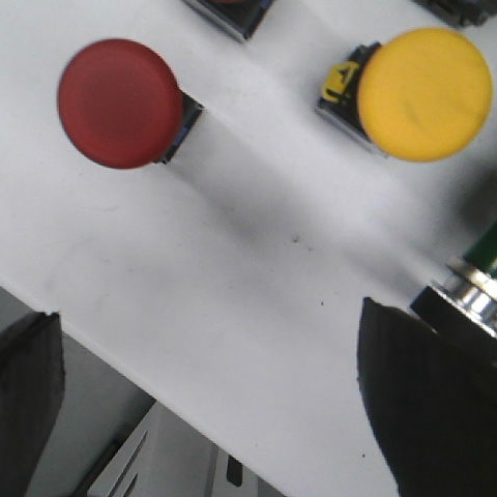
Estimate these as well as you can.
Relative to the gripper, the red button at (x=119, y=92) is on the left.
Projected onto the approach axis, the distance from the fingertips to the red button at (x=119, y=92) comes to 2.4 in.
